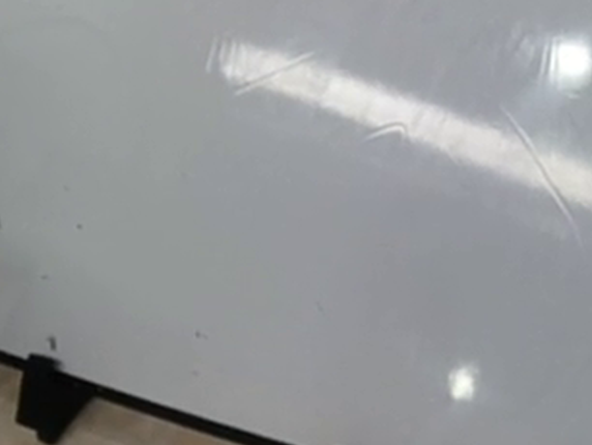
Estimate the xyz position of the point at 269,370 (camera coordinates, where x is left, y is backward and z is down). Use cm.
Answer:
(1.0, -37.2, 5.6)

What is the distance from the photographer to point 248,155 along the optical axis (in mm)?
382

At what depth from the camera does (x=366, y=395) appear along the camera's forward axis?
13.92 inches

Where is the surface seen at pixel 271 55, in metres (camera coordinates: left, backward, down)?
(0.010, -0.380, -0.065)

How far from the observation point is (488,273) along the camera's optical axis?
335 millimetres

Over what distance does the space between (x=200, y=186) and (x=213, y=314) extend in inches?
2.00

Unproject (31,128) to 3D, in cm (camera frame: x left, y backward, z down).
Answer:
(11.8, -43.5, -4.2)

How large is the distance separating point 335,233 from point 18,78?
17.5cm

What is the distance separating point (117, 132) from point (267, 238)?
0.09m

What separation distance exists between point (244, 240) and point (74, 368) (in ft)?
0.33

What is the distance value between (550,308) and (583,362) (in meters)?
0.02

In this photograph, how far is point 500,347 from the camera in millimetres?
332

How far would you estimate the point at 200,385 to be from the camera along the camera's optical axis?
386mm

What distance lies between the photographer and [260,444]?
1.224 feet

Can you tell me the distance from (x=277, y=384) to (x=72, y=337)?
0.330 ft

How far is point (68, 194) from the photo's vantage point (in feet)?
1.39

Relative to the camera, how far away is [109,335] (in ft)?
1.34

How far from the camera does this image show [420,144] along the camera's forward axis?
34.9cm
